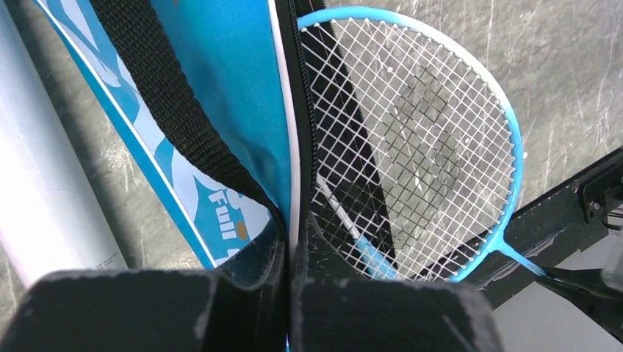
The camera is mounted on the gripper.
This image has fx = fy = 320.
[request] Range to the spot at pixel 542,50? (in centimetres)
[reply] The camera is 42.0 cm from the spot at pixel 542,50.
[request] What distance separates the spot at pixel 447,16 from the camera? (in centimetres)
[reply] Its depth is about 36.7 cm.
[request] quick q: the spot at pixel 503,144 under 73 cm from the cam? Write 1 for yes and 0 for no.
[reply] 1
[request] How long would a straight line from the spot at pixel 286,243 to the spot at pixel 30,197 be? (in centimetres)
[reply] Around 24.4 cm.
